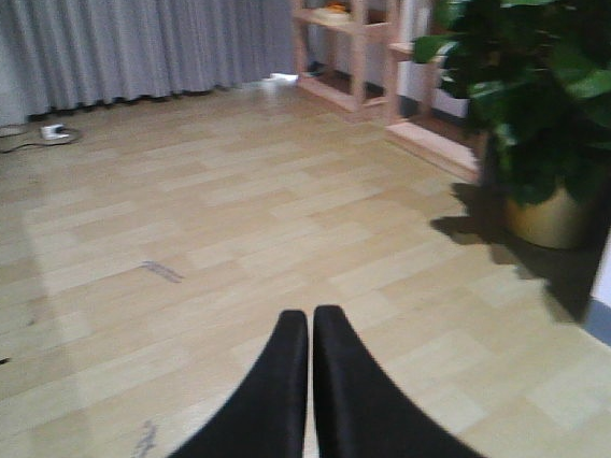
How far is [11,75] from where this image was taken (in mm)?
2636

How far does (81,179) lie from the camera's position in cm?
228.8

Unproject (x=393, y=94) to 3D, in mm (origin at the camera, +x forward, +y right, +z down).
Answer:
(2555, 424, -651)

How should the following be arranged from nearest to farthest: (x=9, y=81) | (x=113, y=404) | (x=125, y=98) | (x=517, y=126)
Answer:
1. (x=113, y=404)
2. (x=517, y=126)
3. (x=9, y=81)
4. (x=125, y=98)

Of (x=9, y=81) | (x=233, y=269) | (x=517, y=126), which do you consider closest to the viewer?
(x=517, y=126)

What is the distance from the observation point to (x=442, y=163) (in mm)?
2367

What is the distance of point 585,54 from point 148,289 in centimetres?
137.1

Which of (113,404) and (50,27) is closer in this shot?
(113,404)

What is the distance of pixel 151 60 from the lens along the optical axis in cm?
303.9

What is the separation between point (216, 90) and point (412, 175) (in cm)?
162.3

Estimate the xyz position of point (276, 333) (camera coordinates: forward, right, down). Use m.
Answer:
(0.105, -0.005, 0.021)

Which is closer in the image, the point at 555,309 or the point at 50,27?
the point at 555,309

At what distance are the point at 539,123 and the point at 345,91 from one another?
5.785 ft

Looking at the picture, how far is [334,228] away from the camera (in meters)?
1.938

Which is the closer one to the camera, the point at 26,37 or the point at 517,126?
the point at 517,126

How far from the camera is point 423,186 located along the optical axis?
2.224 meters

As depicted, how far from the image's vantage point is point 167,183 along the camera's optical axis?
2.256 m

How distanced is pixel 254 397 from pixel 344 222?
1901 mm

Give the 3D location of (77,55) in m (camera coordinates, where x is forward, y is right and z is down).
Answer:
(2.851, -1.215, -0.930)

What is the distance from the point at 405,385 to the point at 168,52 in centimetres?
247.5

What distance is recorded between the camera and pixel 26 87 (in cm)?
278.6

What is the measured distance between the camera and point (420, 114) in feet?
9.002

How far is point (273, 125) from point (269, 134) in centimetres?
14.8
